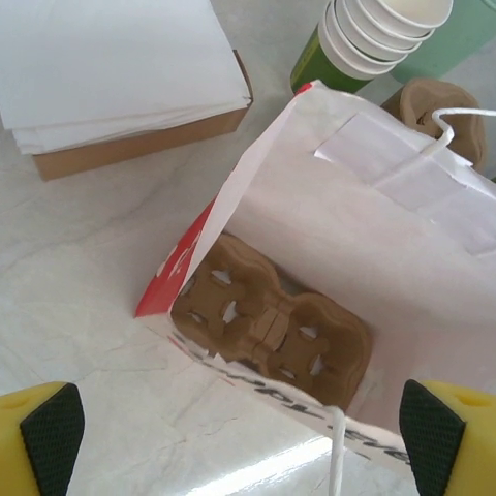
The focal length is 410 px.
Pick the one closer to the gripper's fingertips: the brown cup carrier at (x=302, y=340) or the bag at (x=362, y=206)?
1) the brown cup carrier 2) the bag
2)
Retreating from the lidless green cup at (x=330, y=61): gripper down or up in the image?
1) down 2) up
1)
is the lidless green cup at (x=330, y=61) sitting to the left of the fingers?
1) No 2) Yes
1)
Which is it for the bag at (x=362, y=206) to reach the lidless green cup at (x=330, y=61): farther from the camera, or closer to it?
1) farther 2) closer
1)
